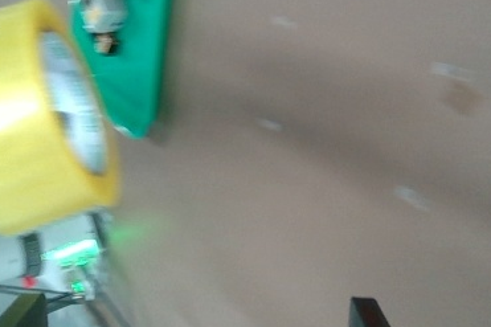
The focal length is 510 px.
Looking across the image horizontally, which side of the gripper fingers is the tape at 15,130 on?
left
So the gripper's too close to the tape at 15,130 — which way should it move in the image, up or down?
down
